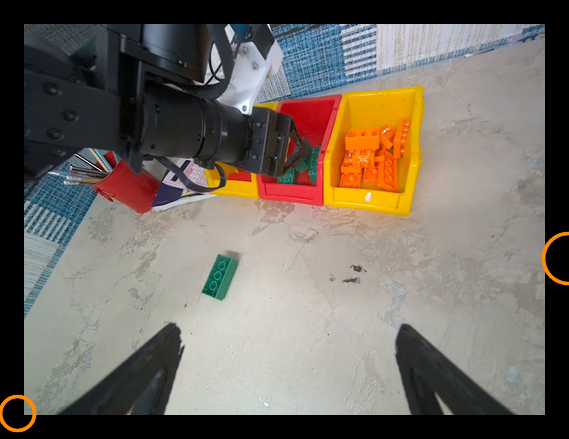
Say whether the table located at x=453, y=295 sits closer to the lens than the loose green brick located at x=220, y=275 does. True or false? True
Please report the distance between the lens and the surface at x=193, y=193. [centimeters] Approx. 49.1 centimetres
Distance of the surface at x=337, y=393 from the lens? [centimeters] Approx. 25.9 centimetres
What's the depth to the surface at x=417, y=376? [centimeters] Approx. 8.1 centimetres
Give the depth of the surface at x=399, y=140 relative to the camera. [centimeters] Approx. 32.7 centimetres
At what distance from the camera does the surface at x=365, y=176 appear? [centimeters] Approx. 35.2 centimetres
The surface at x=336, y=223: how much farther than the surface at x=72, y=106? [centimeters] Approx. 22.7 centimetres
